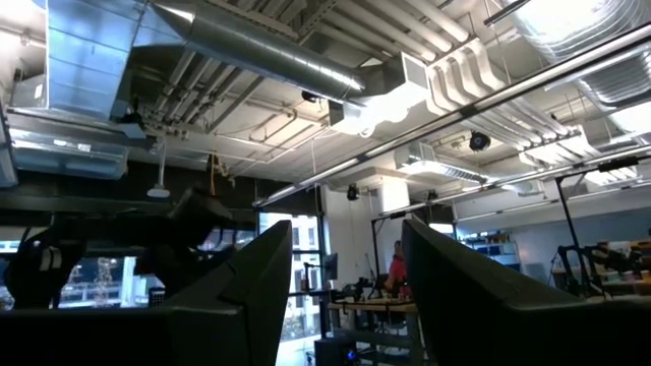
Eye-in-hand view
Input: I want to know how far the surface at <505, 108> is from the camera. (in m) Number only.
Output: 2.78
Input: Which is further into the scene, the surface at <23, 145> or the surface at <376, 39>?
Output: surface at <23, 145>
Input: The surface at <377, 132> is how far from the camera? (in m) Number only.
Output: 3.65
Input: How far is the surface at <464, 33> from where the picture was taken? (in m) Number only.
Output: 2.37
Input: From the camera's viewpoint, is the surface at <326, 71> closer in than the surface at <474, 238>?
Output: yes
Input: How far is the surface at <377, 132> from the surface at <23, 145>? (in m) Number only.
Output: 3.42
